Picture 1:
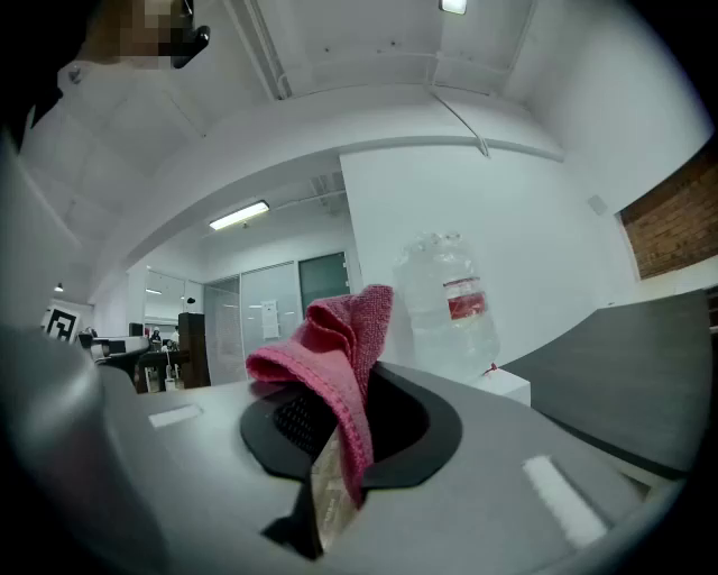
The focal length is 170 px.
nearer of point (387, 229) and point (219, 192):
Point (387, 229).
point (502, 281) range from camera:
68.0 centimetres.
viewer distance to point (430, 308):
45.5 centimetres.
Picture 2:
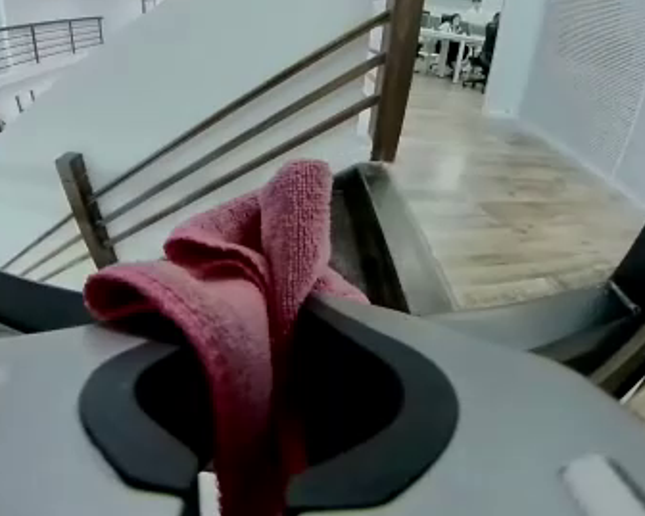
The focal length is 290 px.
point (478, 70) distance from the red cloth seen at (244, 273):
475.0 centimetres.
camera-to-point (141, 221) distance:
171.0 centimetres.
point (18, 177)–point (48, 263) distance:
91.7 centimetres.
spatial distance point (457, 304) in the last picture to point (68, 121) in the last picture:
212.5 centimetres.
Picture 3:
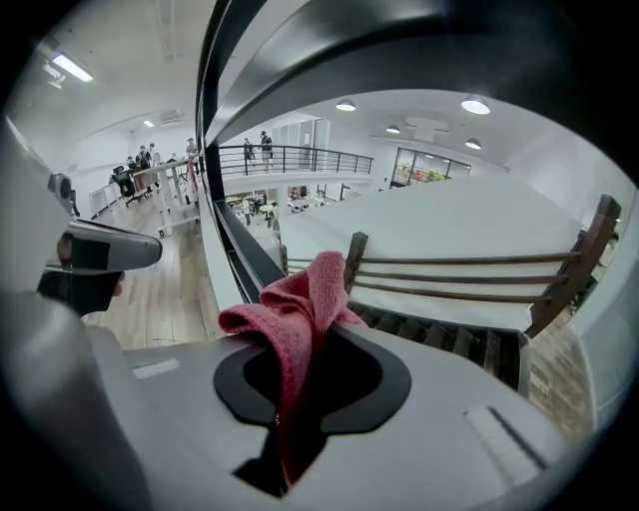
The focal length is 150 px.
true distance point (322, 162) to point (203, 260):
547.0 centimetres.
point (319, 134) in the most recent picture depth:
483.5 centimetres.
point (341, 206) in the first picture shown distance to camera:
288.7 centimetres.
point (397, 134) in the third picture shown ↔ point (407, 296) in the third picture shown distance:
635.6 centimetres.
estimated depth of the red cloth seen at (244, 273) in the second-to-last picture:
9.5 centimetres.
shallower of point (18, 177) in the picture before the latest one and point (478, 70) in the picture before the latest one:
Point (18, 177) in the picture before the latest one.
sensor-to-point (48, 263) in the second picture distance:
204.1 centimetres.
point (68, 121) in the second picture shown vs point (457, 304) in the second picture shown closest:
Point (457, 304) in the second picture shown.
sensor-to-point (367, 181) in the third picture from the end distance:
86.6 centimetres.
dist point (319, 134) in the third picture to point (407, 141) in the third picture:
340.3 centimetres.
